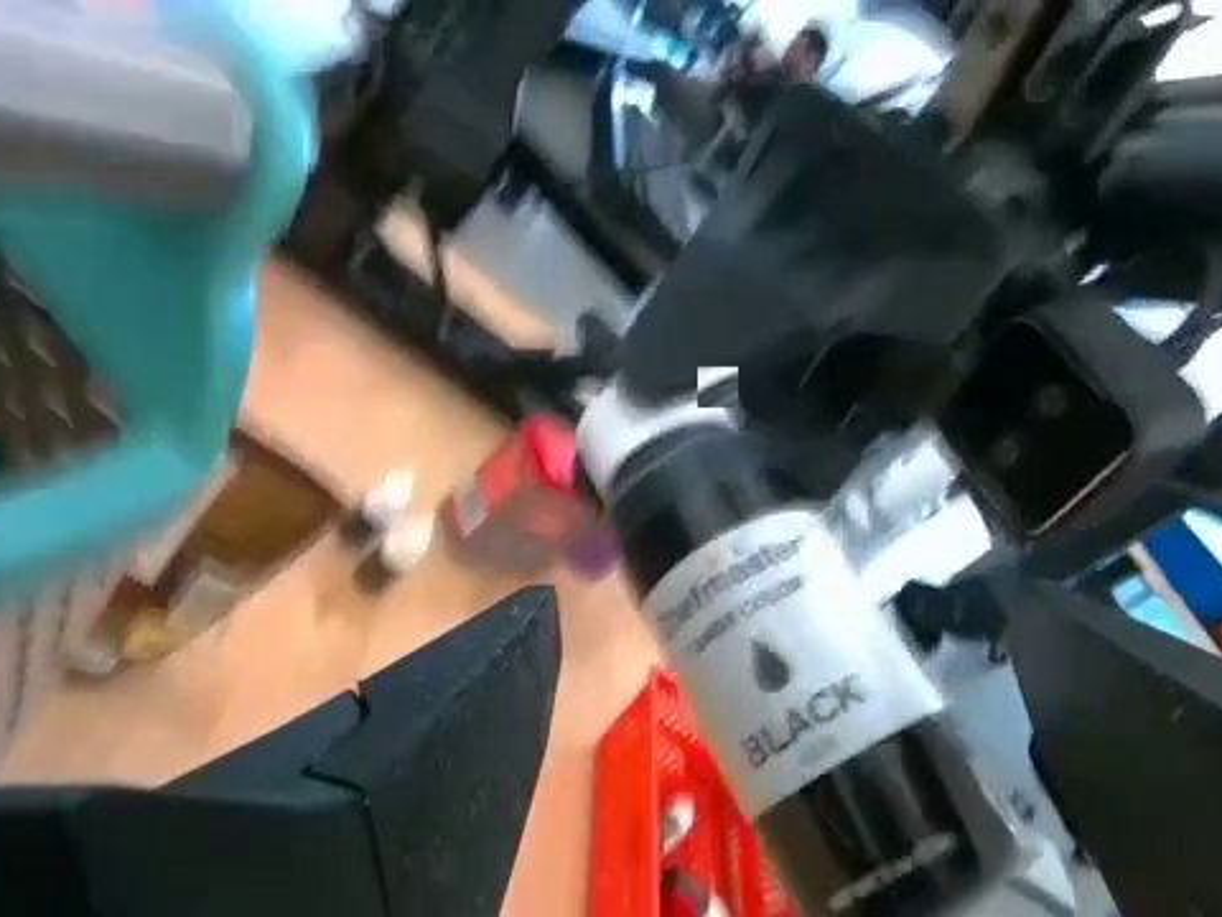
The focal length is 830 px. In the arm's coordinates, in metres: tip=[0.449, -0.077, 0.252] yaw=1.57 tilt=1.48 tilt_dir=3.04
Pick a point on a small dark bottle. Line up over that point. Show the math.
Small dark bottle: at (813, 696)
Spot straight below the gripper: below the picture
Error right in the picture ~ 0.015 m
Error up in the picture ~ 0.000 m
Picture right, in the arm's axes = (cos(yaw), sin(yaw)) = (cos(1.57), sin(1.57)) = (0.001, 1.000)
Picture up, in the arm's axes = (-sin(yaw), cos(yaw)) = (-1.000, 0.001)
Move = error right * picture right + error up * picture up = 0.015 * (0.001, 1.000) + 0.000 * (-1.000, 0.001) = (0.000, 0.015) m
New position = tip + move = (0.449, -0.077) + (0.000, 0.015) = (0.449, -0.062) m
Length of the move = sqrt(0.000**2 + 0.015**2) = 0.015 m
Already lined up (within 0.02 m)? 0.015 < 0.02, so yes
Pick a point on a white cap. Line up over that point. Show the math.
White cap: at (622, 424)
Spot straight below the gripper: below the picture
Error right in the picture ~ -0.021 m
Error up in the picture ~ 0.047 m
Picture right, in the arm's axes = (cos(yaw), sin(yaw)) = (cos(1.57), sin(1.57)) = (0.001, 1.000)
Picture up, in the arm's axes = (-sin(yaw), cos(yaw)) = (-1.000, 0.001)
Move = error right * picture right + error up * picture up = -0.021 * (0.001, 1.000) + 0.047 * (-1.000, 0.001) = (-0.047, -0.021) m
New position = tip + move = (0.449, -0.077) + (-0.047, -0.021) = (0.402, -0.098) m
Length of the move = sqrt((-0.047)**2 + (-0.021)**2) = 0.051 m
Already lined up (within 0.02 m)? 0.051 >= 0.02, so no
